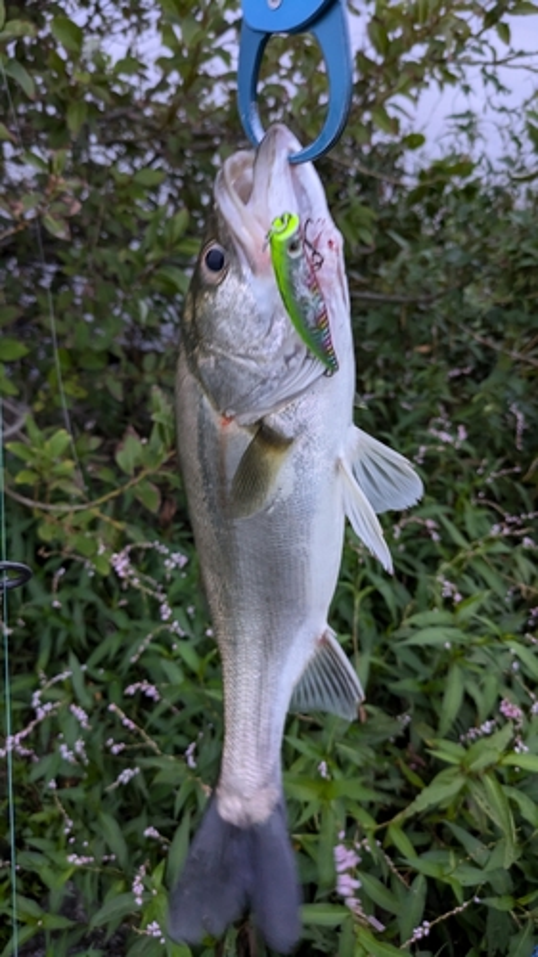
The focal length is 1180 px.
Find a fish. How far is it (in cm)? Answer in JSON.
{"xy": [267, 527], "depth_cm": 64.3}
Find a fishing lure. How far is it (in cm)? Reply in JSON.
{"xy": [301, 286], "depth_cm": 56.4}
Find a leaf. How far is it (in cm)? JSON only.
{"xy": [496, 812], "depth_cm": 77.7}
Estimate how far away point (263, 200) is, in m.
0.58
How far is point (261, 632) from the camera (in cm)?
66.3
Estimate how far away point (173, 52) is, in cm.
103.1
